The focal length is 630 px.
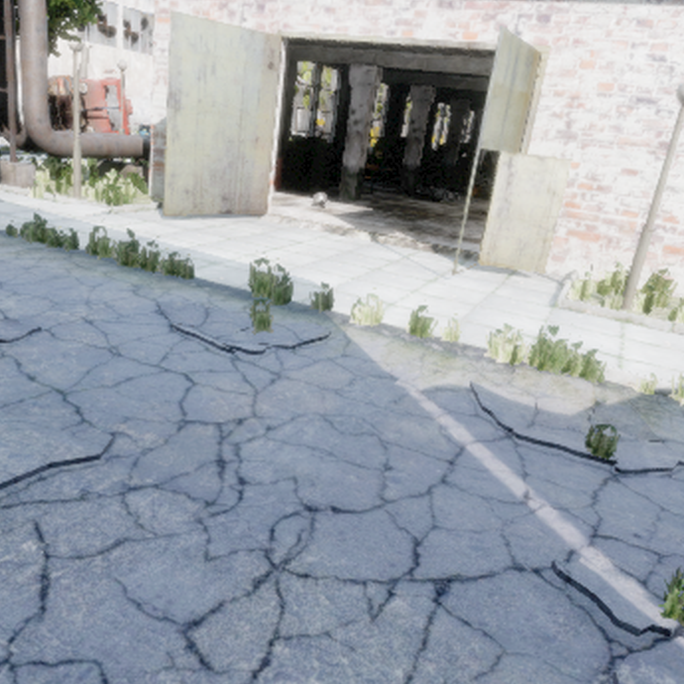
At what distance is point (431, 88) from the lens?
2405 centimetres

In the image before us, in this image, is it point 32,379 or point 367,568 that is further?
point 32,379

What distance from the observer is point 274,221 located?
48.8 ft

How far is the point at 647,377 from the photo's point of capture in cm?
701

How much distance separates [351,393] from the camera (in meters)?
5.87

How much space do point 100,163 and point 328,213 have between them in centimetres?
747

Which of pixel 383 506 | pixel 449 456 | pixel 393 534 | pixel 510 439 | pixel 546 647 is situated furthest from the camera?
pixel 510 439

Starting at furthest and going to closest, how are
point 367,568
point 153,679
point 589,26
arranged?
1. point 589,26
2. point 367,568
3. point 153,679

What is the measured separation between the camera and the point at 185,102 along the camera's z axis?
1267 centimetres

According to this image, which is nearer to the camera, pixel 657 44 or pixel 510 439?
pixel 510 439

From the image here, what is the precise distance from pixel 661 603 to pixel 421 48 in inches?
717

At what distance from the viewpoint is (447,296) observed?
998cm

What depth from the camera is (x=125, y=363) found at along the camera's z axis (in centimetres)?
580

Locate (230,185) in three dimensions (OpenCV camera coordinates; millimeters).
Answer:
(-2530, -3506, 14126)

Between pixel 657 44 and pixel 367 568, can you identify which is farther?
pixel 657 44

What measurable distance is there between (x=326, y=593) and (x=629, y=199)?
11.1 m

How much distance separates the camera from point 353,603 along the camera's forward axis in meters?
3.28

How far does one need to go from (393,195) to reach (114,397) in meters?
19.7

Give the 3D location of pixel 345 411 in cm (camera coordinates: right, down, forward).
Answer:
(2, 60, 548)

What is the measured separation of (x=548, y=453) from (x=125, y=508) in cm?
334

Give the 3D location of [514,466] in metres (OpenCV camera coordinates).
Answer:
(1.31, 0.96, 4.96)

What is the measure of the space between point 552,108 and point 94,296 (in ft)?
30.2

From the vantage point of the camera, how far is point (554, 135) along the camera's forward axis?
12.4 meters
